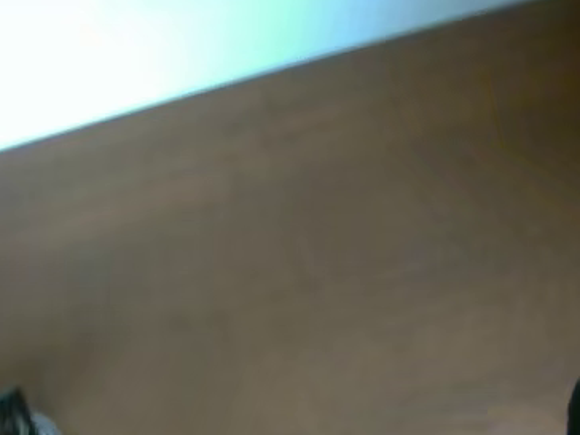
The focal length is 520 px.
closer to viewer pixel 491,137 vs pixel 341,319 = pixel 341,319
closer to viewer pixel 402,349 vs pixel 97,11 = pixel 402,349
pixel 537,284 z distance from camera (centimetres) = 42
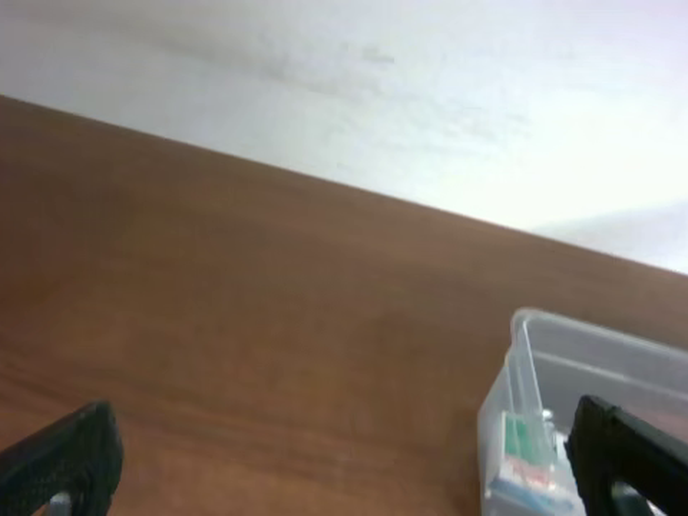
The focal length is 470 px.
closer to viewer pixel 88,492 vs pixel 609,45 = pixel 88,492
closer to viewer pixel 245,166 vs pixel 564,295 = pixel 564,295
pixel 390,402 z distance from camera (centimetres) = 36
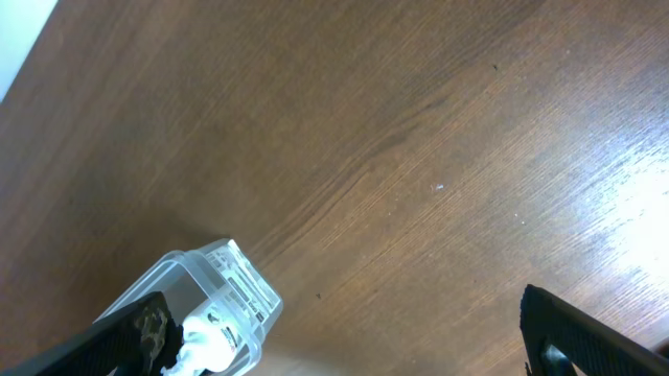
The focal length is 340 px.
closer to viewer pixel 399,111 vs pixel 115,337 = pixel 115,337
closer to viewer pixel 536,218 vs pixel 414,358 = pixel 536,218
pixel 583,233 z distance from camera (centimetres) = 32
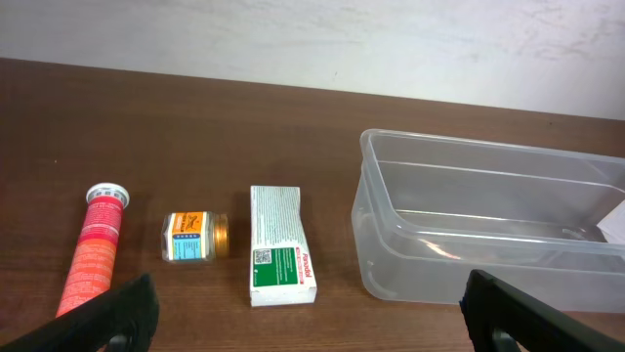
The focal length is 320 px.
closer to viewer pixel 448,91 vs pixel 36,146 = pixel 36,146
closer to viewer pixel 553,130 vs pixel 194,149 = pixel 194,149
pixel 81,108 z distance from camera (centimetres) = 44
